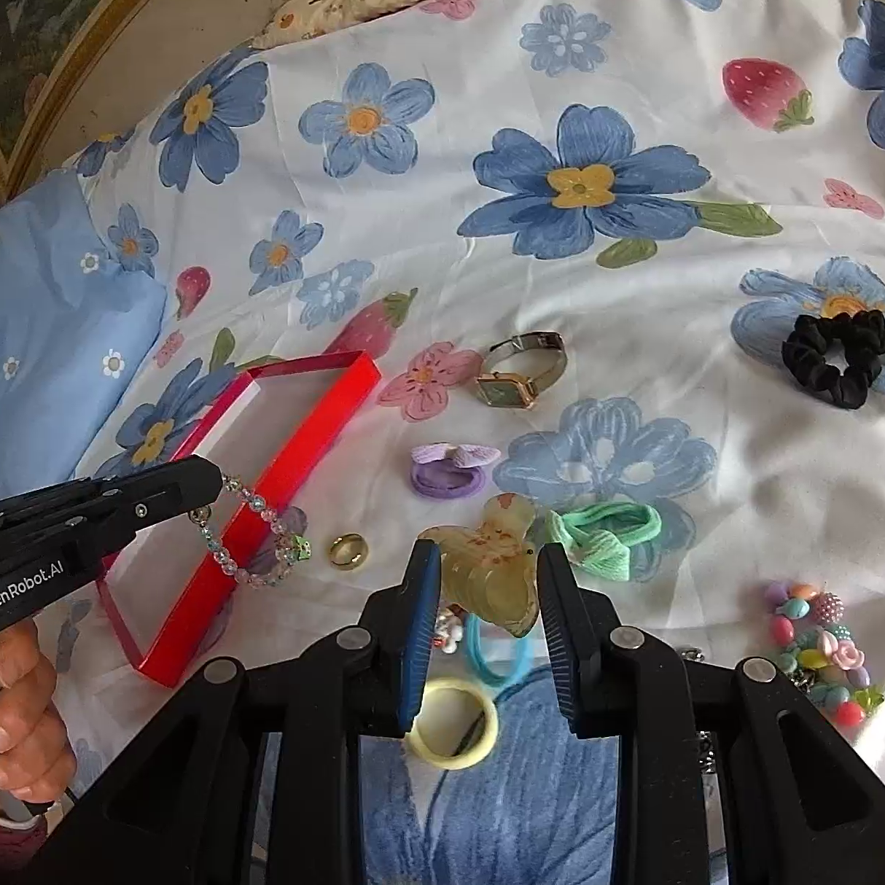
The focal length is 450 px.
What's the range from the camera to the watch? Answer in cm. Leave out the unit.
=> 27.5
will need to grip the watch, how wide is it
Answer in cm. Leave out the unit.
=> 6.8
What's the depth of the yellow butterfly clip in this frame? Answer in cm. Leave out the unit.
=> 13.0
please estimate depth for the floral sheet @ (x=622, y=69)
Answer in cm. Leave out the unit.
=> 38.3
